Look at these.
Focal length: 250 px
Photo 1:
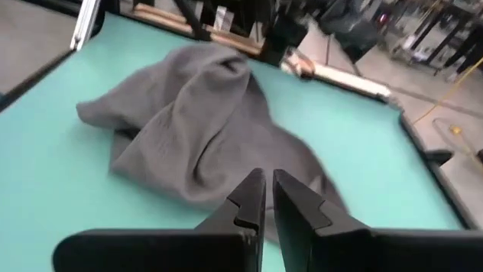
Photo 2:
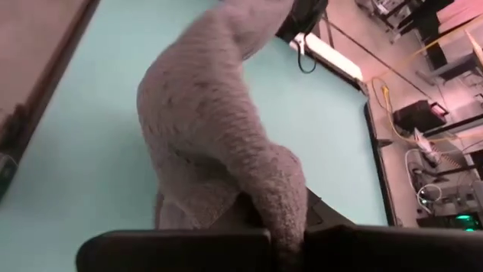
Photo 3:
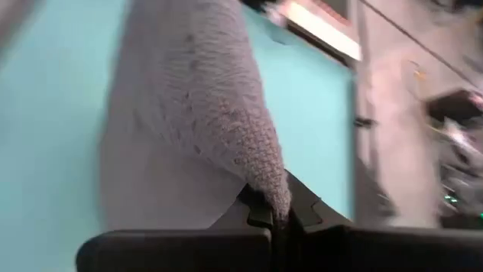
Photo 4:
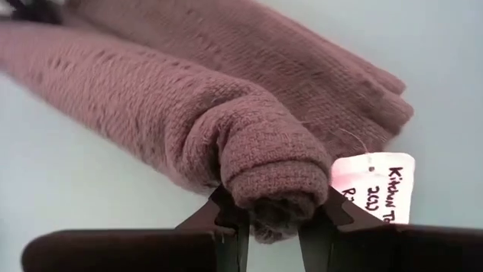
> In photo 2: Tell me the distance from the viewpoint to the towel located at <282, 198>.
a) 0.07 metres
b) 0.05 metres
a)
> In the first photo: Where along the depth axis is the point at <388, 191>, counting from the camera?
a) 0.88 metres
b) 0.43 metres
b)
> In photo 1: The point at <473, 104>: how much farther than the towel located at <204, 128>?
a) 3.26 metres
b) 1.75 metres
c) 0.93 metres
a)
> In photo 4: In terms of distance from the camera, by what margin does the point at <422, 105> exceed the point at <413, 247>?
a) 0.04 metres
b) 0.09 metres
b)
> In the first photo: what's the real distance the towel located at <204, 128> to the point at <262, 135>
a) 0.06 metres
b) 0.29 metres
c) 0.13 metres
c)
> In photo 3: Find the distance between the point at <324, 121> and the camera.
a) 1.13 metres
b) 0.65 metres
b)
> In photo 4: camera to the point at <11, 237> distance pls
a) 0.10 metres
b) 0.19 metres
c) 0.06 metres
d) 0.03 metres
b)
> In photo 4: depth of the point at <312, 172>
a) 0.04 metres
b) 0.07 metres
b)
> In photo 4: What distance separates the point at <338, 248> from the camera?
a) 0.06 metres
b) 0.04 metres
a)
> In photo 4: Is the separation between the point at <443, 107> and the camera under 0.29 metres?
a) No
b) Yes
b)
